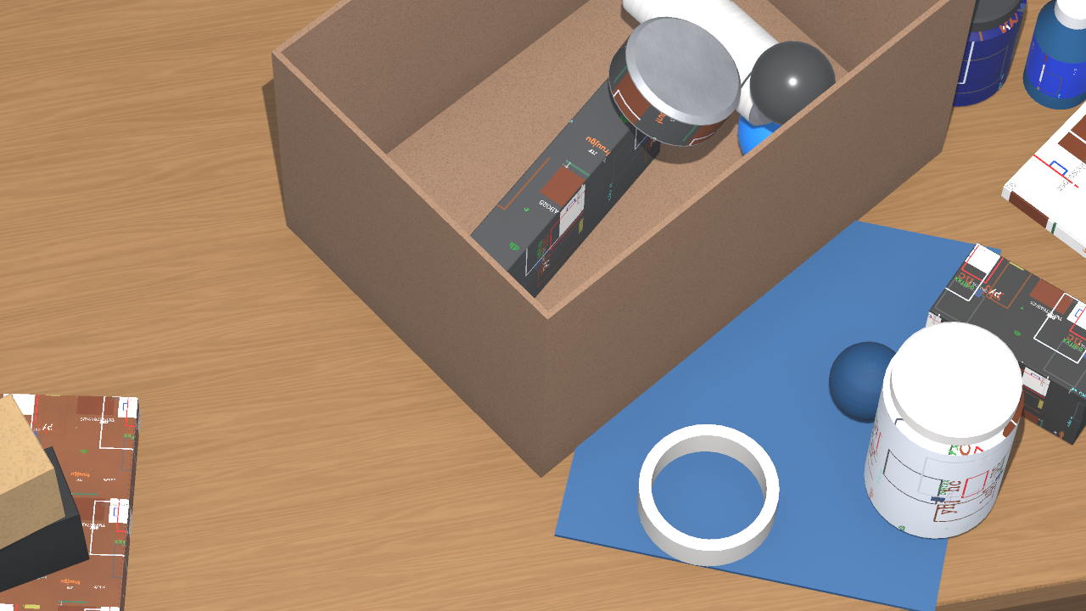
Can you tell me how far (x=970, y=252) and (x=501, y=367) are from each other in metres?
0.331

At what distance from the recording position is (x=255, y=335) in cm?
242.2

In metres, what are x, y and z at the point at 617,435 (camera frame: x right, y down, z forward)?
(0.050, 0.087, 2.388)

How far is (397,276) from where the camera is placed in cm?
234.9

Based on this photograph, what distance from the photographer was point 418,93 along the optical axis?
2460mm

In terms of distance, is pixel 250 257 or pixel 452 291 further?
pixel 250 257

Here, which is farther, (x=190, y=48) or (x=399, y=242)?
(x=190, y=48)

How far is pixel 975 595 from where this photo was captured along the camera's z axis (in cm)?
234.0

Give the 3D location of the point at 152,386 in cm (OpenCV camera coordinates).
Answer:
(-26.2, 5.4, 240.2)

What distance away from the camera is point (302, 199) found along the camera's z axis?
7.886 feet

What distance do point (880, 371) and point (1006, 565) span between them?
15.2 centimetres

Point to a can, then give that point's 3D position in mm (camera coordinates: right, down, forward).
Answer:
[674, 81], at (87, -147, 2350)

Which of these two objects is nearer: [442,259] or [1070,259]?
[442,259]

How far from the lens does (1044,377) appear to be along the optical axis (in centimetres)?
234.2

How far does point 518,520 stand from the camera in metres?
2.359

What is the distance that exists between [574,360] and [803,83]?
0.244 metres

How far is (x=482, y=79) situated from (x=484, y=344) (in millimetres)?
285

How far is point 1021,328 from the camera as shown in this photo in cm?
235.7
